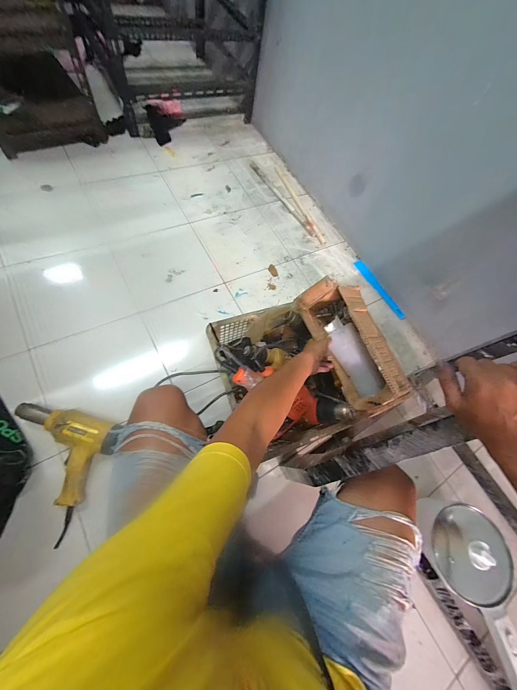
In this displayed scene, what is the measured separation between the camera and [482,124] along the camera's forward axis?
0.65 metres

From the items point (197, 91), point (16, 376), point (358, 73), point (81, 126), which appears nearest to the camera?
point (16, 376)

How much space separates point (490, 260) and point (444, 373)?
60.4 centimetres

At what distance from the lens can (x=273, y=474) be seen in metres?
0.69

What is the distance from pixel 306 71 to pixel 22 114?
101.6 centimetres

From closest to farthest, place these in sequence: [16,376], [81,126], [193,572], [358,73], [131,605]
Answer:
[131,605]
[193,572]
[16,376]
[358,73]
[81,126]

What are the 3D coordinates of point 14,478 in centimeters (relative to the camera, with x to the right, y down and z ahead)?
(-53.0, 29.1, 55.7)

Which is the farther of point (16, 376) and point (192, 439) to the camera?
point (16, 376)

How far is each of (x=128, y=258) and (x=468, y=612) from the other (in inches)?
52.44

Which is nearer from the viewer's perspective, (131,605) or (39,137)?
(131,605)

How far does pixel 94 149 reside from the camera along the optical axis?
99.4 cm

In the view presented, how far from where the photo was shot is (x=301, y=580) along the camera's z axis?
39.4 cm

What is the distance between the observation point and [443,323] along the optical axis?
0.87 metres

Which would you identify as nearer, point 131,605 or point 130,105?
point 131,605

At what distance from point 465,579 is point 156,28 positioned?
2696 millimetres

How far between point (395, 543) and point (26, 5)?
168.4 centimetres

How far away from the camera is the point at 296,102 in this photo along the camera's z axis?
105.2cm

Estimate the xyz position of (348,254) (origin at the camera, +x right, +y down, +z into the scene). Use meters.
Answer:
(0.367, -0.367, 1.043)

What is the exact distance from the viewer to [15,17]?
773 millimetres

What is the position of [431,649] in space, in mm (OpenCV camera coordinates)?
(393, 690, 582)

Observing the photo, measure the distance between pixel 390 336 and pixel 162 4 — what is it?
2.12 meters

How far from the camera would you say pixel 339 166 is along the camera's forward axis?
3.301ft

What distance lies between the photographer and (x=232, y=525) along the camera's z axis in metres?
0.25
